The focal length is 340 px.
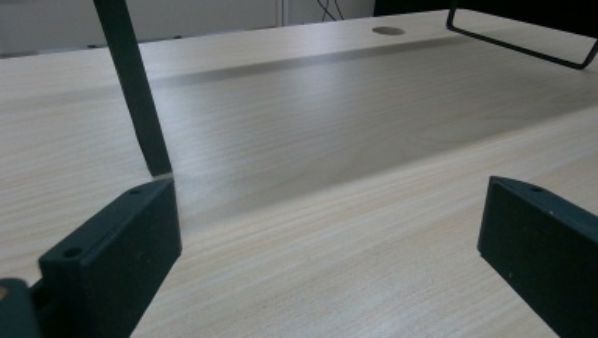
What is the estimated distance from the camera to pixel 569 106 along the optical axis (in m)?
0.268

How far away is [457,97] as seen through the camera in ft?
0.913

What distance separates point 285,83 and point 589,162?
0.722ft

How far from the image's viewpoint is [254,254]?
0.140 m

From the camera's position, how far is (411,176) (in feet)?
0.608

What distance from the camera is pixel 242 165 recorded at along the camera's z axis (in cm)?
19.2

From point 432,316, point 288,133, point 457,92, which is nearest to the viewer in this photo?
point 432,316

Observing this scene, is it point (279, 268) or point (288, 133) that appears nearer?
point (279, 268)

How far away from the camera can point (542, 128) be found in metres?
0.234

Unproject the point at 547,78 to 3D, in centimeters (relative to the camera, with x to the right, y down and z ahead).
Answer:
(23.8, -8.7, 31.9)

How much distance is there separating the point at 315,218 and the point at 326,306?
0.045 m

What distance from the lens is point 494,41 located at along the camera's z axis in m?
0.419

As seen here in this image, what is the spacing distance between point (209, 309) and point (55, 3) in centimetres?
165.2

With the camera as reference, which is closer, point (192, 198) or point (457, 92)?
point (192, 198)

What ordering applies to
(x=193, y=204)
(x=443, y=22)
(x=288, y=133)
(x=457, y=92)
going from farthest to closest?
(x=443, y=22), (x=457, y=92), (x=288, y=133), (x=193, y=204)

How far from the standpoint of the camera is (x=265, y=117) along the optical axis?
240mm

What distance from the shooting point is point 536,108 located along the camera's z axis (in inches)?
10.42

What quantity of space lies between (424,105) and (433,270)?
0.163 m

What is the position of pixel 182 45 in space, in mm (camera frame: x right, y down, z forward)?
(-130, -137, 377)

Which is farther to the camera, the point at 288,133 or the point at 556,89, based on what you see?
the point at 556,89

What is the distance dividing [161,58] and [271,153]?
214 mm

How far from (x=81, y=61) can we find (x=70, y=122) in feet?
0.444

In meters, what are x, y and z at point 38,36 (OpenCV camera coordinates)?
(-1.037, -0.527, 1.339)
